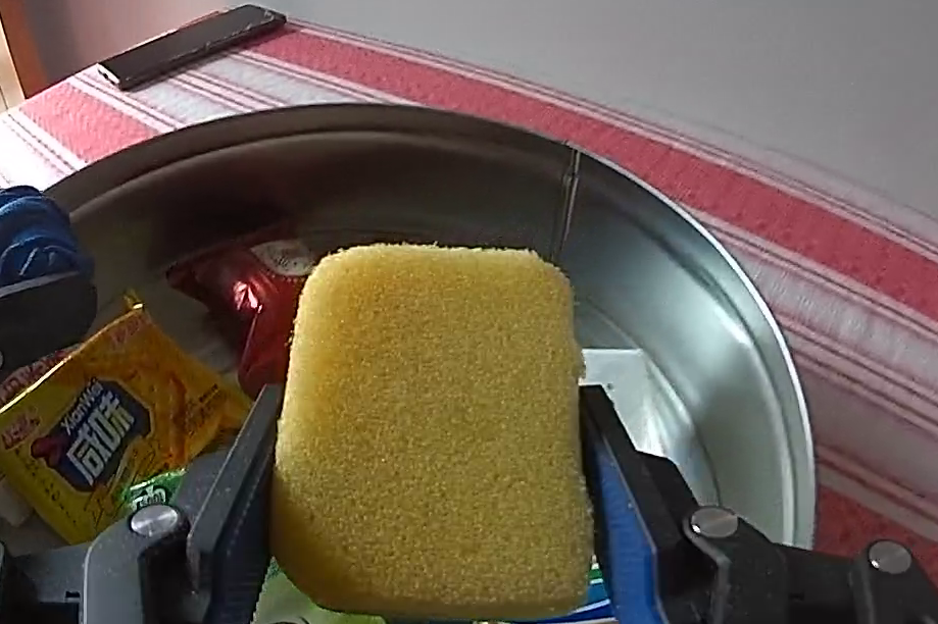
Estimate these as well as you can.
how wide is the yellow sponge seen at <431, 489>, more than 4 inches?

nope

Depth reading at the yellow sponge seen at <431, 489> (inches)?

approximately 3.7 inches

